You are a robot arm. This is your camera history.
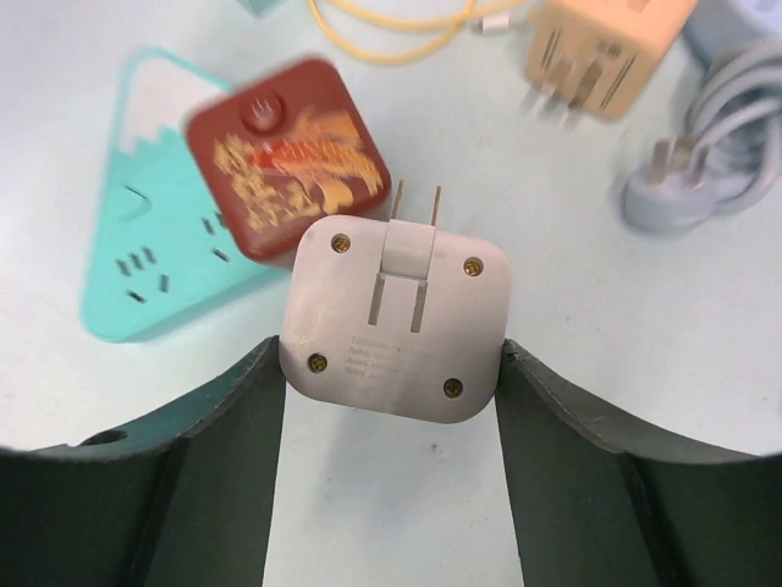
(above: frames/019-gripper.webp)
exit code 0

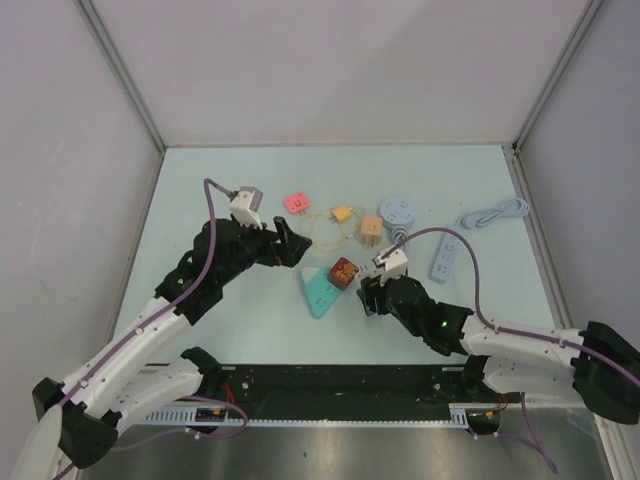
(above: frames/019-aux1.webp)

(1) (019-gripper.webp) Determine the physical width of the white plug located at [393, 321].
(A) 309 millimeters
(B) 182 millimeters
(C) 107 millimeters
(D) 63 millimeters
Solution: (D)
